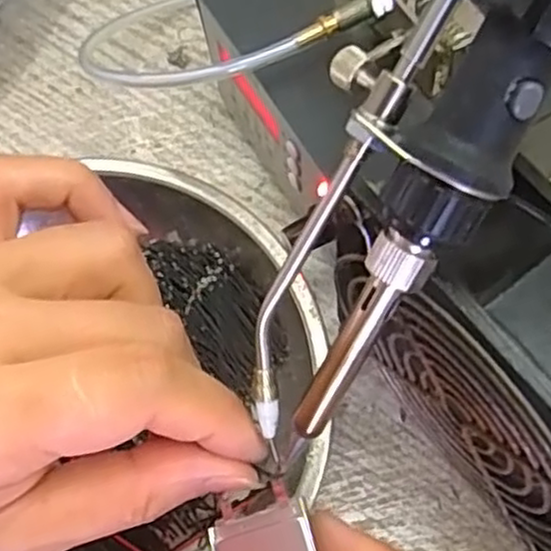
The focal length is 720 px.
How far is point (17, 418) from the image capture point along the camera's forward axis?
0.471ft

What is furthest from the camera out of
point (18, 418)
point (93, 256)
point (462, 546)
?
point (462, 546)

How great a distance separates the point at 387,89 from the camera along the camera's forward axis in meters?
0.14

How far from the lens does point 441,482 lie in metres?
0.27

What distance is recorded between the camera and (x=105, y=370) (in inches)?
5.92

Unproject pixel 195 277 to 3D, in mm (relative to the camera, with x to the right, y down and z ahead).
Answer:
(-33, 1, 299)

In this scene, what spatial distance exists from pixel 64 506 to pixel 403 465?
146 mm

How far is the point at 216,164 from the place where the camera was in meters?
0.33

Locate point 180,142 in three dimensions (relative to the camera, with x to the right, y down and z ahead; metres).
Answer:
(-0.043, -0.060, 0.331)

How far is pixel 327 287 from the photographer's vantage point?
0.980 feet

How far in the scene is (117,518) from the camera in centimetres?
16.8

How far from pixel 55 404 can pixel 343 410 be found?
15.5 centimetres

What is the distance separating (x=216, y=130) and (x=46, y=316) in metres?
0.19

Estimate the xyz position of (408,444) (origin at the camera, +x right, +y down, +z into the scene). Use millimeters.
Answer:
(52, 65, 273)

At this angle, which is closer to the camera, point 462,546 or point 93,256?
point 93,256

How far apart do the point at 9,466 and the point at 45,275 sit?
0.145ft

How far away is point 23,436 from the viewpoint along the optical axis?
0.475ft

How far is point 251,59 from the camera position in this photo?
0.24m

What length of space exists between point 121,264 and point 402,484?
0.497ft

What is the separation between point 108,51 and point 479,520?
10.49 inches

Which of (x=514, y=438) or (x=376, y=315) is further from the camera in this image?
(x=514, y=438)

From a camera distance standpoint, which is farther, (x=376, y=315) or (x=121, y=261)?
(x=121, y=261)

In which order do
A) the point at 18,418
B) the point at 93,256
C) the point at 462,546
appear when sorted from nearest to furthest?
the point at 18,418 < the point at 93,256 < the point at 462,546
